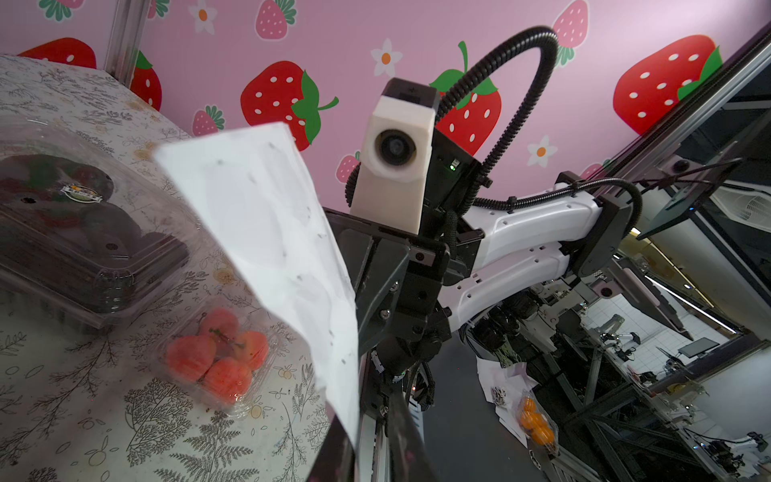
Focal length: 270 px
jaw tips to the label forward along the approach axis (mm)	176
sideways alignment to the small box seen at column 215, row 354 (mm; positive means left)	+156
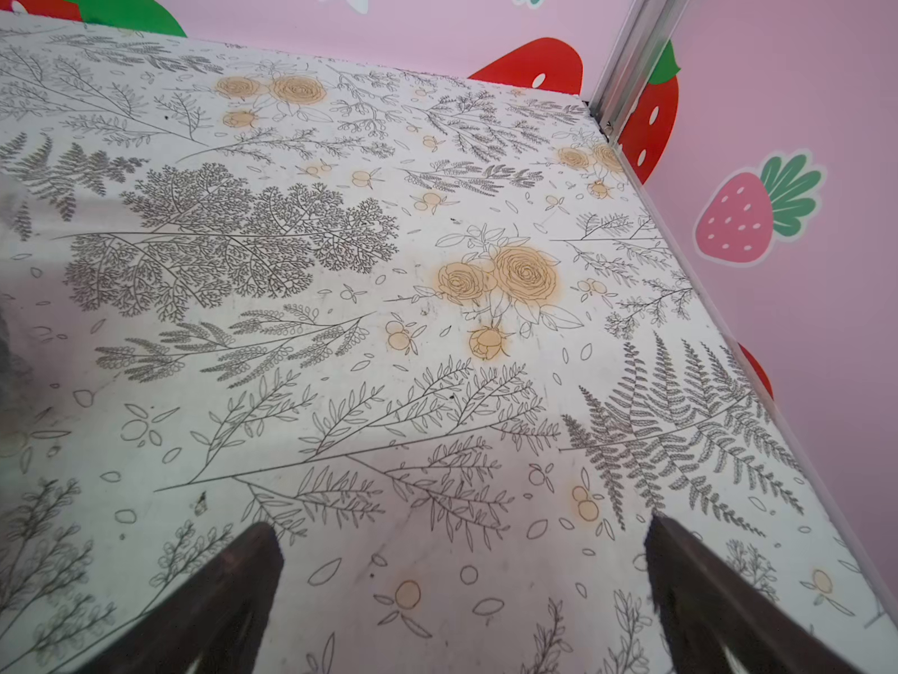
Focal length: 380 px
jaw tips to the fruit sticker seen at column 760, row 209 forward along the approach axis (mm)	238
sideways alignment to the fruit sticker seen at column 760, row 209 (mm; positive means left)	-229
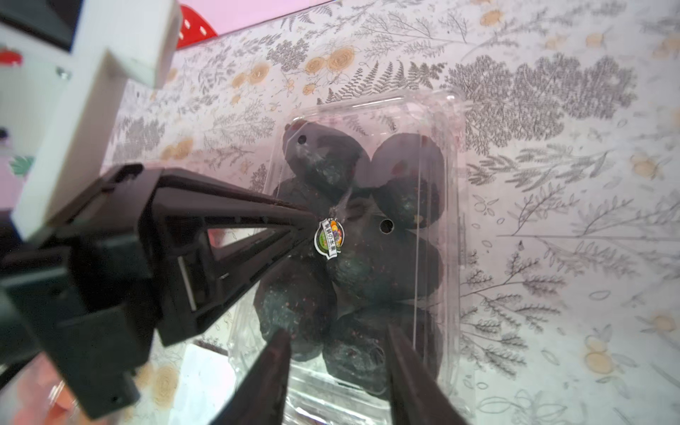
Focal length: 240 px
jaw tips to the label forward along the approach axis (mm)	64
sideways alignment to the label (mm; count left as positive)	+5
